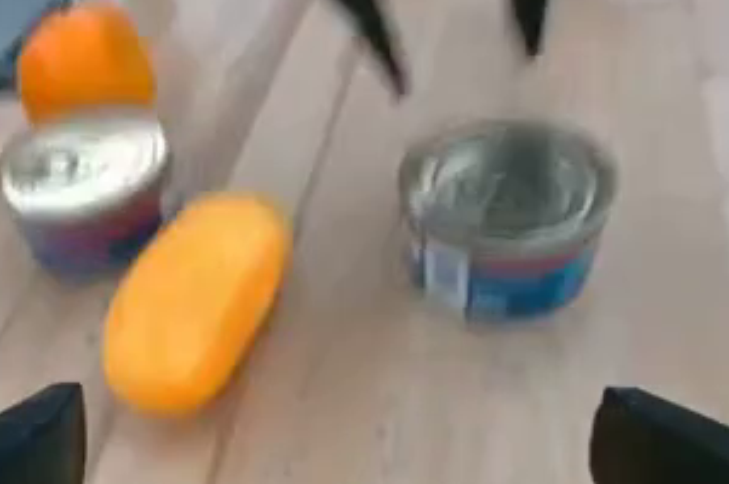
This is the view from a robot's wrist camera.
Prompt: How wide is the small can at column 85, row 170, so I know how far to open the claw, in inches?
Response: 2.8

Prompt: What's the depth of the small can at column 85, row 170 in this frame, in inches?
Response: 14.5

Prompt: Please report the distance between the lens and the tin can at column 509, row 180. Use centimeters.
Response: 31.5

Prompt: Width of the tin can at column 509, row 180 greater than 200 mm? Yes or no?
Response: no

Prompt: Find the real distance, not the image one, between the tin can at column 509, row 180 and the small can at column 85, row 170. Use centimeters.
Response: 19.0

